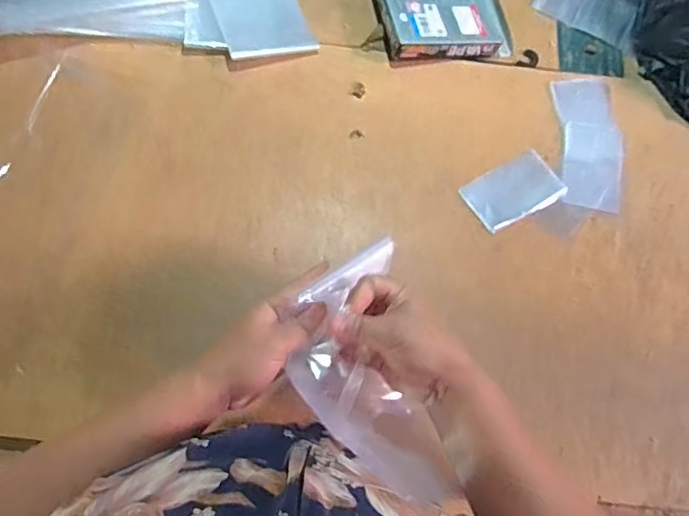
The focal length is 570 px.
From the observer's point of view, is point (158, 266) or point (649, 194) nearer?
point (158, 266)

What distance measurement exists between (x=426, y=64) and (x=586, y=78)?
19.9 centimetres

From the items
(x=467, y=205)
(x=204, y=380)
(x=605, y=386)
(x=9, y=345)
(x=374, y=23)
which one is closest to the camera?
(x=204, y=380)

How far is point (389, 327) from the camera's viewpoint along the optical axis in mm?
408

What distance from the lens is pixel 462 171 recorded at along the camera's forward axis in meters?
0.68

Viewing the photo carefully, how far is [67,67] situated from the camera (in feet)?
2.16

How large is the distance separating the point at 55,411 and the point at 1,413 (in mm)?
50

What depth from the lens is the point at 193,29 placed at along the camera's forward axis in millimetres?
692

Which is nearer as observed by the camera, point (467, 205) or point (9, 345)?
point (9, 345)

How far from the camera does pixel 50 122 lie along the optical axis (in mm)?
632

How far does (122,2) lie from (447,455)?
0.63 meters

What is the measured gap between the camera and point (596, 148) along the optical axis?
2.332 feet

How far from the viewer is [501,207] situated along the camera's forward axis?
664 millimetres

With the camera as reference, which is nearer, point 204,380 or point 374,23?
point 204,380

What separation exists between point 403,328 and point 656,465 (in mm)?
345

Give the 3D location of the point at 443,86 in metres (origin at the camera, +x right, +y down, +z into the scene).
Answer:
(0.118, -0.210, 0.715)

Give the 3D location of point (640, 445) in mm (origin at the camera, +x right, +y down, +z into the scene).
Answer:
(287, 185, 581)

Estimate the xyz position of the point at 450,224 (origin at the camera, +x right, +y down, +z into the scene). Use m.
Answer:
(0.116, -0.037, 0.653)

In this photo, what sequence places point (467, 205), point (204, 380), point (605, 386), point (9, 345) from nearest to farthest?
point (204, 380)
point (9, 345)
point (605, 386)
point (467, 205)

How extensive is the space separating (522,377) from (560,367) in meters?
0.04

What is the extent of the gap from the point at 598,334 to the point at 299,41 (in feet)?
1.60

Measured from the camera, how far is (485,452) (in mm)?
389

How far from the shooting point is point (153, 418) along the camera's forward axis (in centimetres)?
38.7
